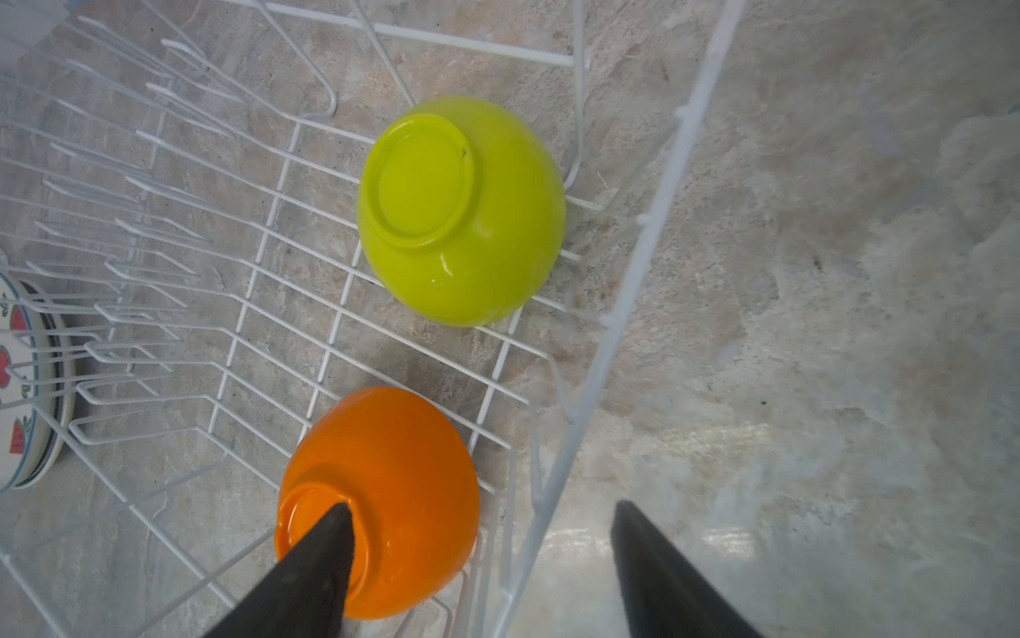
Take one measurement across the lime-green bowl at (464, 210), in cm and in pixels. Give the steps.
Real span ≈ 9.6 cm
Edges: (381, 279), (541, 142)
Span in the image = √((541 - 381)² + (279 - 142)²) = 211 px
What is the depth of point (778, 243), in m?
0.176
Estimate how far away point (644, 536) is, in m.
0.077
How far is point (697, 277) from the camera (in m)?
0.187
